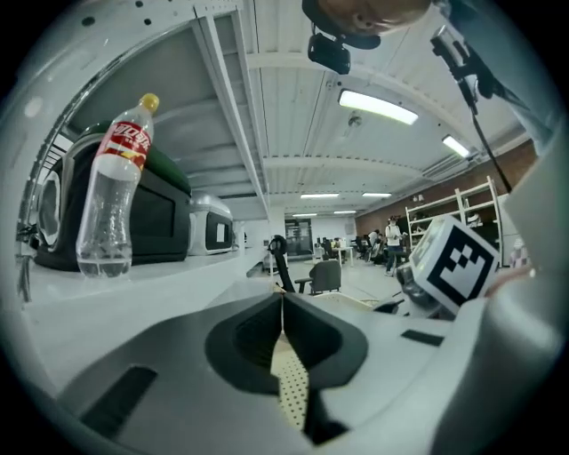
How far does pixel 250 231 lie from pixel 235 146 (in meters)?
4.85

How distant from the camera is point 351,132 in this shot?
1.92m

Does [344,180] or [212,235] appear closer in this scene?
[212,235]

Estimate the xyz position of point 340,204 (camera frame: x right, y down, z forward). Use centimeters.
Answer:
(219.9, -84.8, 481.0)

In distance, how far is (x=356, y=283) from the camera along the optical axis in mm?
2798

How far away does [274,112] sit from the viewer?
1.56 metres

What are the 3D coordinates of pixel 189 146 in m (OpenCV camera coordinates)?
(-0.348, -0.304, 0.398)

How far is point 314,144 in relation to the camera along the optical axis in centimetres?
228.3

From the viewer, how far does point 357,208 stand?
187.59 inches

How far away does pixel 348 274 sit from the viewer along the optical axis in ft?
11.89

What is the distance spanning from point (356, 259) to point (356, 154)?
4.24 meters

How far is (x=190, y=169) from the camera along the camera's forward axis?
0.55 meters

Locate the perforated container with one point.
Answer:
(292, 381)

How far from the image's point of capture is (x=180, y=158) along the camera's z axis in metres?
0.45

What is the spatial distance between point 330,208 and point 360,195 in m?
1.19

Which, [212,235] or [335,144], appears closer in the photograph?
[212,235]

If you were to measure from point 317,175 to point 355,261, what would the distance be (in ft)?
12.68

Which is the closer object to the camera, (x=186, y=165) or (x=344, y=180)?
(x=186, y=165)
